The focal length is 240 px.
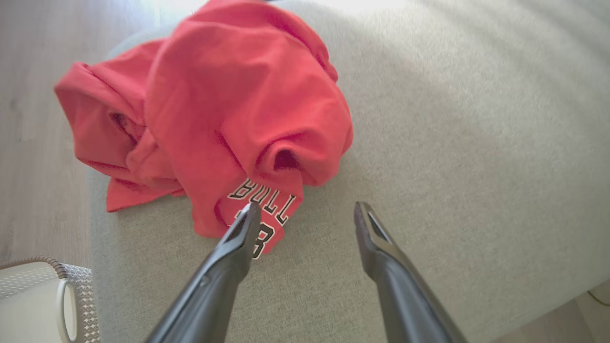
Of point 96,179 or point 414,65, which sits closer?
point 96,179

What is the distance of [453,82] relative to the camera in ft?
1.06

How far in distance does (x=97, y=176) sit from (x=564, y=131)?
577 mm

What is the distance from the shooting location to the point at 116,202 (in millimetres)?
242

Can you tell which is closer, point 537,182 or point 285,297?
point 285,297

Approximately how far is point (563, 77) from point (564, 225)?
9.66 inches

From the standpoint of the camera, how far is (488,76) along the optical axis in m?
0.33

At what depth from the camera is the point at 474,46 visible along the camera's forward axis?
360mm

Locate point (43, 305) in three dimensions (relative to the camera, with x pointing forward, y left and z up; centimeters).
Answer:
(42.7, 49.7, -25.3)

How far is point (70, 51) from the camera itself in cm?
80.4

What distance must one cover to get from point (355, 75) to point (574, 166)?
0.29 meters

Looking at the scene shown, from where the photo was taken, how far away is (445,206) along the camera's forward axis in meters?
0.25

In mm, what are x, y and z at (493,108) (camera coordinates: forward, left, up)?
(308, -247, 84)

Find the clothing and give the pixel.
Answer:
[229, 105]

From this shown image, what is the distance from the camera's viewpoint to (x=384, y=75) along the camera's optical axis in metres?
0.32

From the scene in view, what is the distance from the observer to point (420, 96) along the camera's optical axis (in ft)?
1.01

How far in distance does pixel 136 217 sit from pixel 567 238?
0.46 metres

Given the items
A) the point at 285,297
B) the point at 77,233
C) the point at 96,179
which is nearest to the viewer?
the point at 285,297
